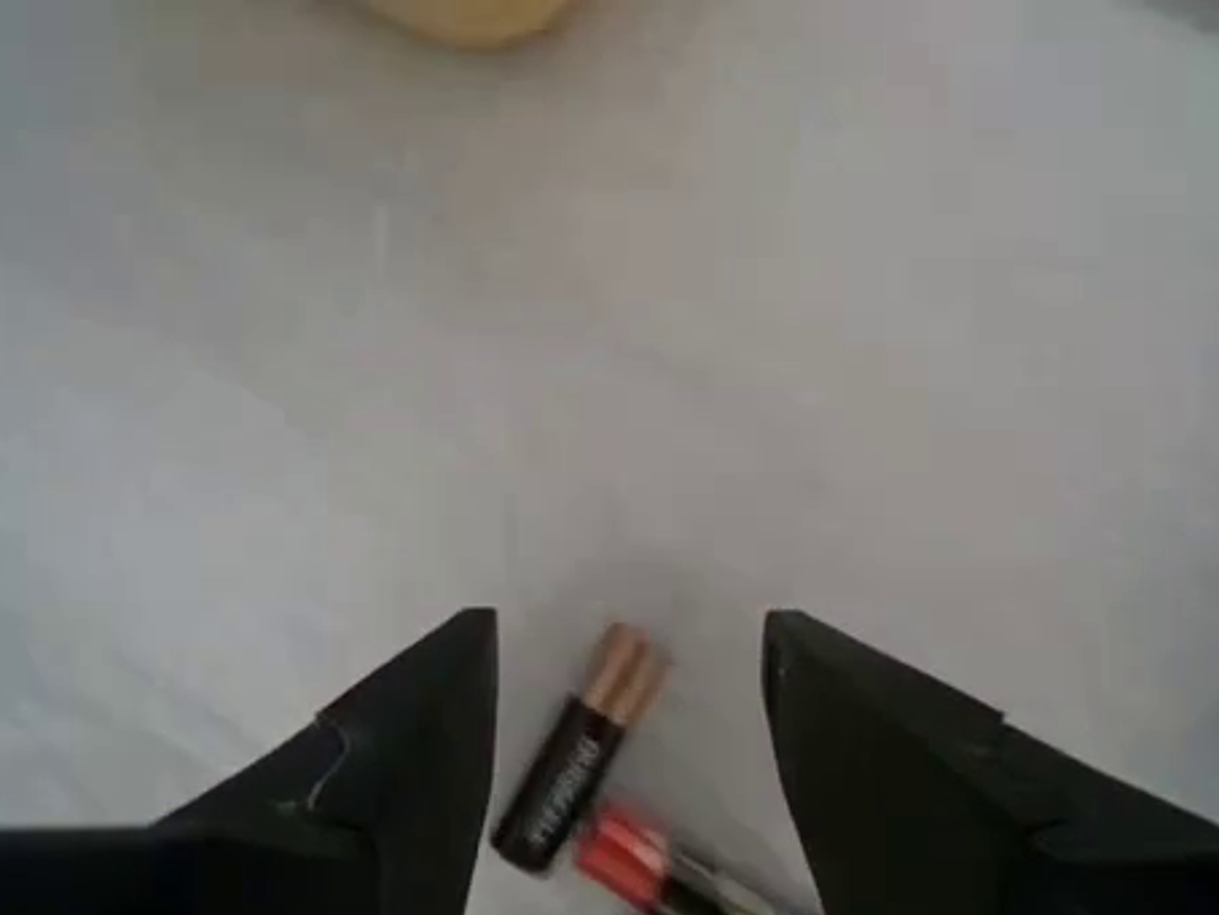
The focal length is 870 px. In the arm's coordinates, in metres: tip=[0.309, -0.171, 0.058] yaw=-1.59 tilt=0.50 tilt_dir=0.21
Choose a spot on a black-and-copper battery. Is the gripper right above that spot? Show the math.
Black-and-copper battery: pixel (575, 747)
Where the gripper would land: (644, 624)
Gap right in the image ~ -0.013 m
Gap up in the image ~ -0.023 m
Image right, in the arm's axes = (cos(yaw), sin(yaw)) = (cos(-1.59), sin(-1.59)) = (-0.019, -1.000)
Image up, in the arm's axes = (-sin(yaw), cos(yaw)) = (1.000, -0.019)
Move = gap right * image right + gap up * image up = -0.013 * (-0.019, -1.000) + (-0.023) * (1.000, -0.019) = (-0.023, 0.013) m
Goal = tip + move = (0.309, -0.171) + (-0.023, 0.013) = (0.286, -0.158) m
Length of the move = sqrt((-0.023)**2 + 0.013**2) = 0.026 m
Lined up (within 0.02 m)? 0.026 >= 0.02, so no
